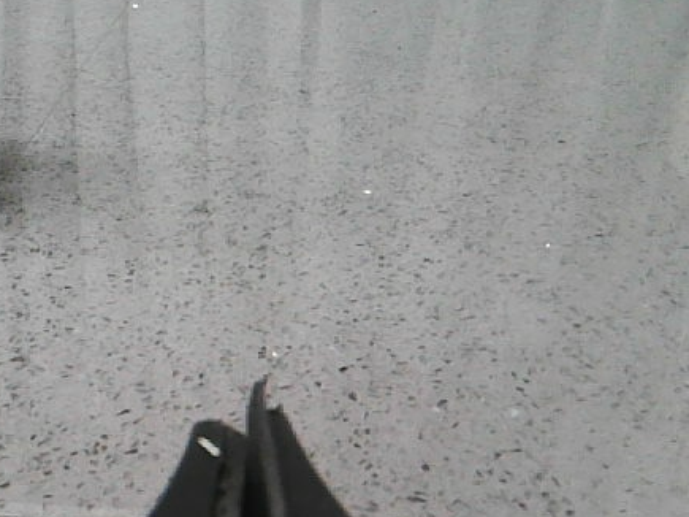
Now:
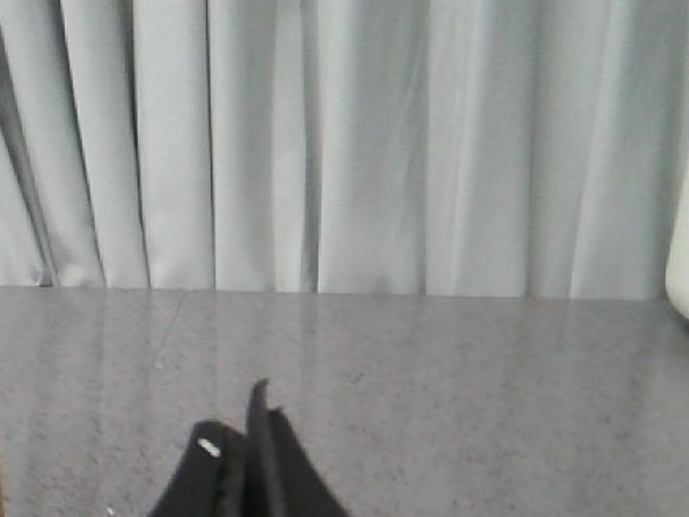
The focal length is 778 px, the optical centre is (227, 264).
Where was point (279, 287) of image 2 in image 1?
out of view
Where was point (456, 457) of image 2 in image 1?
[486, 73]
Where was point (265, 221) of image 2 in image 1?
out of view
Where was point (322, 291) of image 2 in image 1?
out of view
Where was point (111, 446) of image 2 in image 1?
[77, 69]
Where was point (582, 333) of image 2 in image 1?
out of view
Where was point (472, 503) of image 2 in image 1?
[505, 109]
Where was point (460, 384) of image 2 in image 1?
[489, 17]
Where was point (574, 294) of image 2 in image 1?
out of view
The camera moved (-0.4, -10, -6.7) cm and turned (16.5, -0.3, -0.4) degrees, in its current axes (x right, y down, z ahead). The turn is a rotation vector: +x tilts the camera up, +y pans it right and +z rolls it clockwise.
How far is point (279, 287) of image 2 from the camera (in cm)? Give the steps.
Match in image 1: out of view, so can't triangulate
Depth by eye ≈ 83.5 cm
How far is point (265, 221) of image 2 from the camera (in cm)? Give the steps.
Match in image 1: out of view, so can't triangulate
Depth by eye ≈ 81.8 cm
